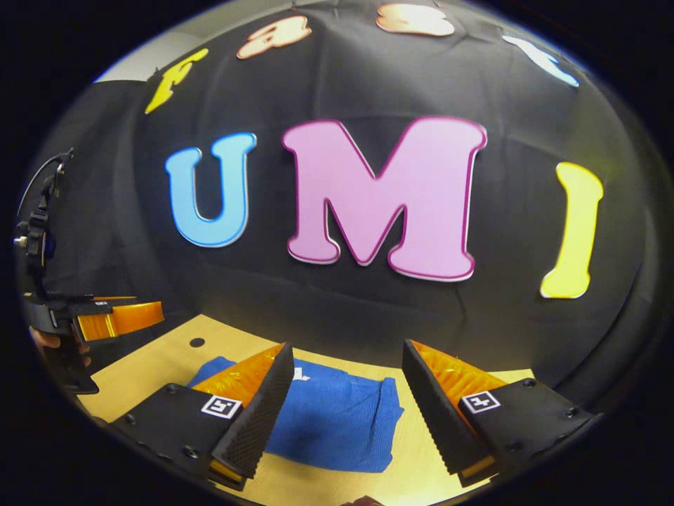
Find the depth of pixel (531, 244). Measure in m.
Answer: 0.295
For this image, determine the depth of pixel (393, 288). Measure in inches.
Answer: 16.5
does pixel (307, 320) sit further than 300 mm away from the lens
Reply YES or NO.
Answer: YES
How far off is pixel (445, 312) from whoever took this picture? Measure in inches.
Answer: 15.7
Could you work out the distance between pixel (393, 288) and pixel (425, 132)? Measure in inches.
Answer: 12.9
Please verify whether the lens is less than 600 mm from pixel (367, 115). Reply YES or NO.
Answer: YES
